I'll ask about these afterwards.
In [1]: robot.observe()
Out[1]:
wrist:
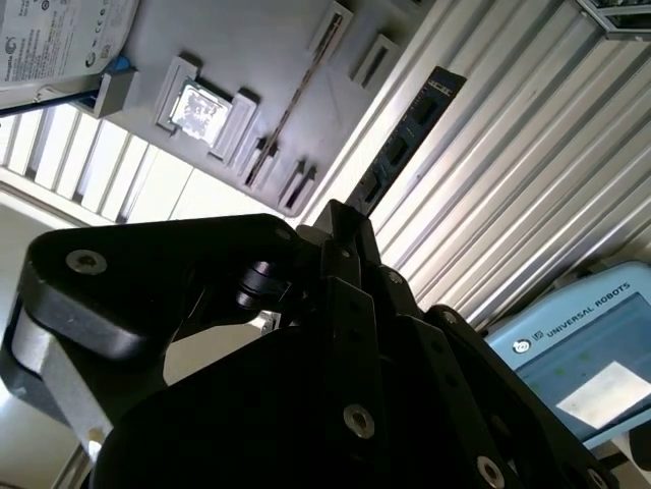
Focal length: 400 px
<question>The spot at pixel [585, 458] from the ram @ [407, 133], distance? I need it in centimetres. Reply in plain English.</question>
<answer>Close to 10.6 centimeters.</answer>
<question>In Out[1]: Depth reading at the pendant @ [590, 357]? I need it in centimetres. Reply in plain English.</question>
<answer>It's roughly 38.6 centimeters from the lens.</answer>
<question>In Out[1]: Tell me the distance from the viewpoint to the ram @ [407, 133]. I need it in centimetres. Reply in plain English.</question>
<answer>Approximately 14.3 centimeters.</answer>
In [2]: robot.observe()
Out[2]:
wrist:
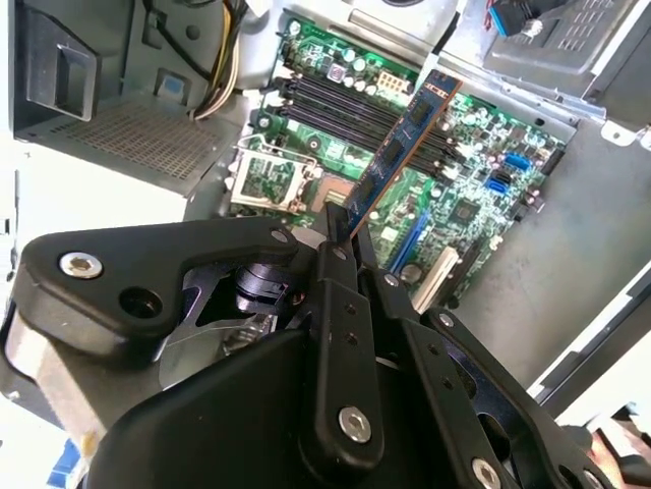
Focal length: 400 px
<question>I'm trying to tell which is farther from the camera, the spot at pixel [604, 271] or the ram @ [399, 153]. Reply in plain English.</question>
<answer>The more distant is the spot at pixel [604, 271].</answer>
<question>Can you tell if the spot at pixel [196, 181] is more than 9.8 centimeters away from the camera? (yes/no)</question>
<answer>yes</answer>
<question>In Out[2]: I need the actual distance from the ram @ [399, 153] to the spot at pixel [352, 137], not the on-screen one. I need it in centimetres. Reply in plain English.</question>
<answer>Straight line: 19.3 centimeters.</answer>
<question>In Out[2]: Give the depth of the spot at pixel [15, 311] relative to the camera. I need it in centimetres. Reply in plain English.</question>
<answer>The depth is 6.7 centimeters.</answer>
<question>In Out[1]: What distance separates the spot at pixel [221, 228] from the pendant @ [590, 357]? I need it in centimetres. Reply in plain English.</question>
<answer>Approximately 41.9 centimeters.</answer>
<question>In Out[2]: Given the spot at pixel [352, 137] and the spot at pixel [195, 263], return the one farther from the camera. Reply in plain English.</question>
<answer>That's the spot at pixel [352, 137].</answer>
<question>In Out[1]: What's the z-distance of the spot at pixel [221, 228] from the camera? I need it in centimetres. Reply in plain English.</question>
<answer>9.9 centimeters or so.</answer>
